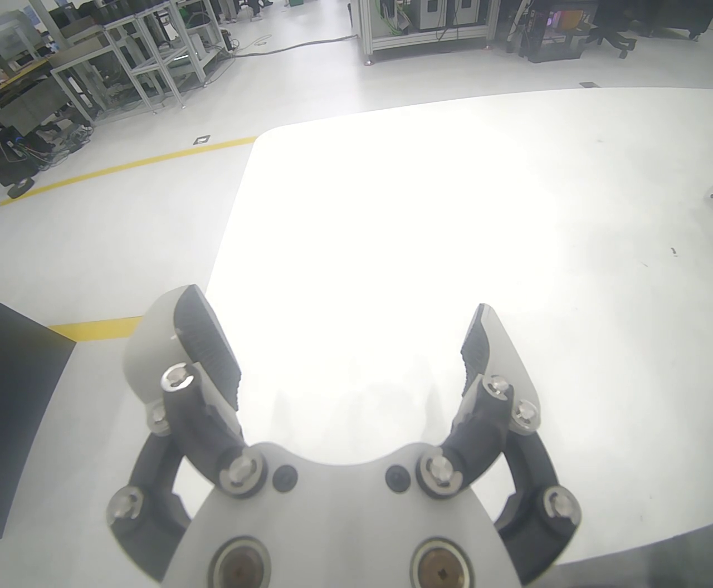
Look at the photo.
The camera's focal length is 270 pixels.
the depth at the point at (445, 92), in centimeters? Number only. 209.4
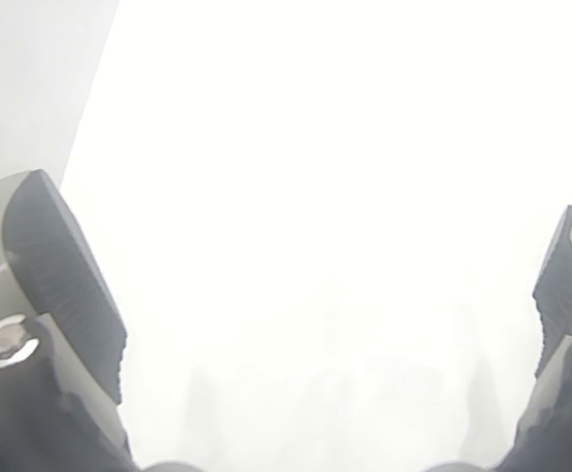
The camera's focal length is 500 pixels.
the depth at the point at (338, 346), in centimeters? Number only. 22.8
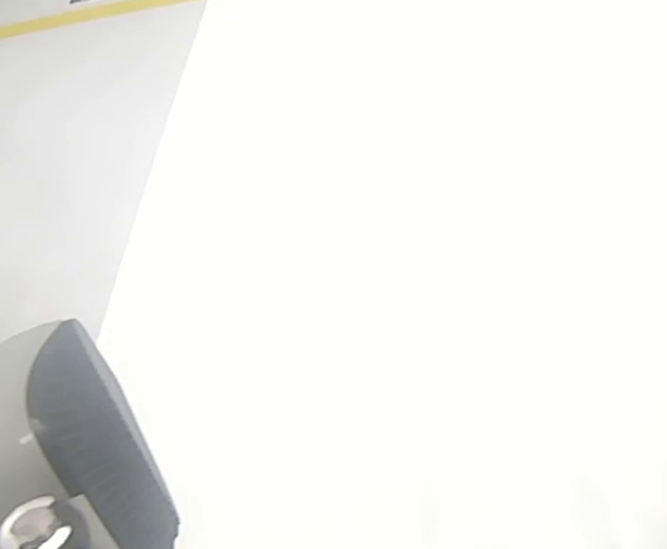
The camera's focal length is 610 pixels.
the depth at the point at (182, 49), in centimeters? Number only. 213.0
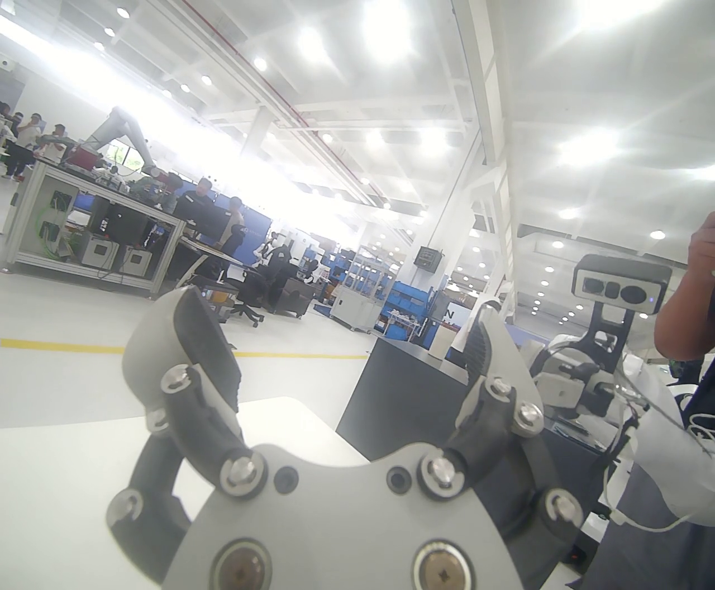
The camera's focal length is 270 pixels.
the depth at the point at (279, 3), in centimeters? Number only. 347.5
